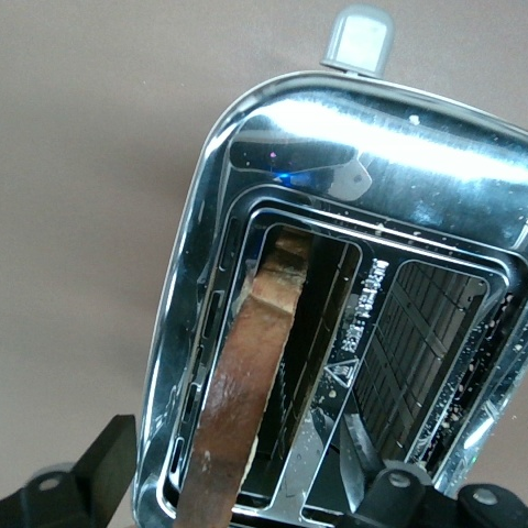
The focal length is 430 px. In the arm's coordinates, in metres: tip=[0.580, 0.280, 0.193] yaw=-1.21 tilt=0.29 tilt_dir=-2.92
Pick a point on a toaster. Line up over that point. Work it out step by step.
Toaster: at (441, 217)
Spot straight below the gripper: (238, 429)
Gap right in the image ≈ 0.075 m
Gap up in the image ≈ 0.079 m
Image right, in the arm's axes = (cos(yaw), sin(yaw)) = (cos(-1.21), sin(-1.21)) = (0.353, -0.936)
Image up, in the arm's axes = (-sin(yaw), cos(yaw)) = (0.936, 0.353)
Move = gap right * image right + gap up * image up = 0.075 * (0.353, -0.936) + 0.079 * (0.936, 0.353) = (0.100, -0.042) m
New position = tip + move = (0.580, 0.280) + (0.100, -0.042) = (0.680, 0.238) m
Distance to move = sqrt(0.100^2 + (-0.042)^2) = 0.108 m
Already lined up (within 0.02 m)? 0.108 >= 0.02, so no
